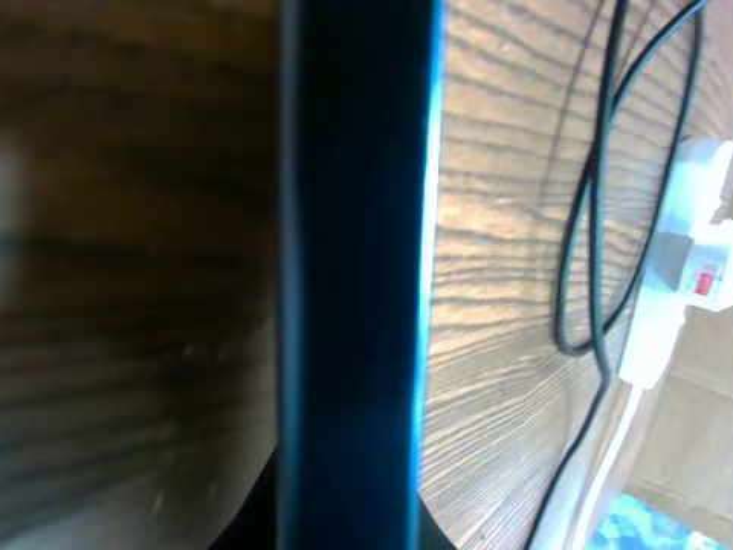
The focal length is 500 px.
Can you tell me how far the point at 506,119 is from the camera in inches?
6.00

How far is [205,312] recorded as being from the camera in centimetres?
8.8

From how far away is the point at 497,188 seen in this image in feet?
0.529

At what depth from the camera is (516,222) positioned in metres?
0.180

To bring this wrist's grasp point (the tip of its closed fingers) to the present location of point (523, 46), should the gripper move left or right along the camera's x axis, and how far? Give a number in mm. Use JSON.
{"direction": "right", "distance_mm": 51}

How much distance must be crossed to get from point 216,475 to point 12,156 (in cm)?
7.3

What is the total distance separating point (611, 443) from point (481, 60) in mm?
462

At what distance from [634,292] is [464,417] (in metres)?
0.248

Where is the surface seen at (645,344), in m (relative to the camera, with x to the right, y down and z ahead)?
(0.227, 0.057, 0.414)

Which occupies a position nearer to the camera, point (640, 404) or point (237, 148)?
point (237, 148)

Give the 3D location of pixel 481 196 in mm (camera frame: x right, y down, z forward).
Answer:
(35, -24, 155)

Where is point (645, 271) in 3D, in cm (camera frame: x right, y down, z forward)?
(21.0, -0.3, 38.4)

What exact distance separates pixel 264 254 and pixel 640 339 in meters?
0.406

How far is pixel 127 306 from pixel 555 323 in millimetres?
219

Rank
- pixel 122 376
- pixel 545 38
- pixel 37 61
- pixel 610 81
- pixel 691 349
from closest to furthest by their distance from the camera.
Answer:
pixel 37 61, pixel 122 376, pixel 545 38, pixel 610 81, pixel 691 349

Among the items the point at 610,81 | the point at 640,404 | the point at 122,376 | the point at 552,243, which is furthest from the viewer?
the point at 640,404

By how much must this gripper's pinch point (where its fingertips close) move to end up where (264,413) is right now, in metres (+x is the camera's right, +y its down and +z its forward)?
(-0.017, -0.003, 0.014)

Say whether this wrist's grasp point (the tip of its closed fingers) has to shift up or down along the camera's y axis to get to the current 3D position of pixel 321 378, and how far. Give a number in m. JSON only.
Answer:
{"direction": "up", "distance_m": 0.022}

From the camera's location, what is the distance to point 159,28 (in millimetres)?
69

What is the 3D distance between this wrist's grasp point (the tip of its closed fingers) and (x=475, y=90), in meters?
0.099

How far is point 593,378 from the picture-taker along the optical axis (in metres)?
0.362

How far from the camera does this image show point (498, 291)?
0.612 ft

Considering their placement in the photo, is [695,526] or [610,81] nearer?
[610,81]

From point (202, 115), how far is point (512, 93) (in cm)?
10.5

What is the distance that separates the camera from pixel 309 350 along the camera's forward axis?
0.055 m

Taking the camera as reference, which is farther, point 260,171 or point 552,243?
point 552,243

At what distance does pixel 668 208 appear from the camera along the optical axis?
0.351 m
